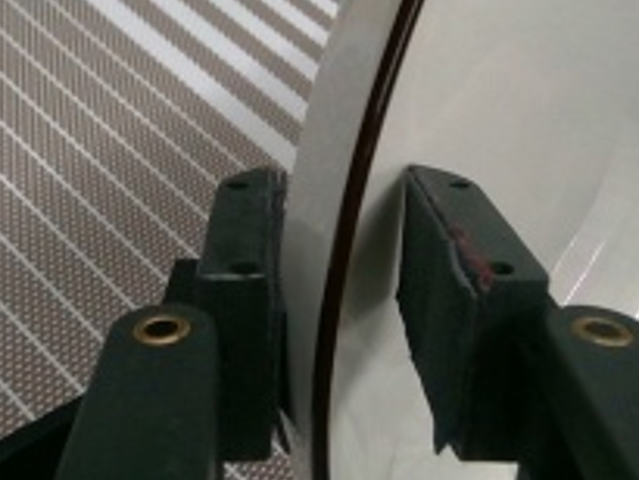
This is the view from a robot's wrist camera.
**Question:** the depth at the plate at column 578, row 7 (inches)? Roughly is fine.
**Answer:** 6 in

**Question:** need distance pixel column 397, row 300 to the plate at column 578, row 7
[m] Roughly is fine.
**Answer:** 0.08 m

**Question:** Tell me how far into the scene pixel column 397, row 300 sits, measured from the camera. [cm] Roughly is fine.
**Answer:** 10 cm

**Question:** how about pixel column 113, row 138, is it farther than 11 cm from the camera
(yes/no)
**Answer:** Yes

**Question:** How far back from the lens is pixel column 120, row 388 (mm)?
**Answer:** 63 mm

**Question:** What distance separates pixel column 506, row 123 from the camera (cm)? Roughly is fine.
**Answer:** 14 cm

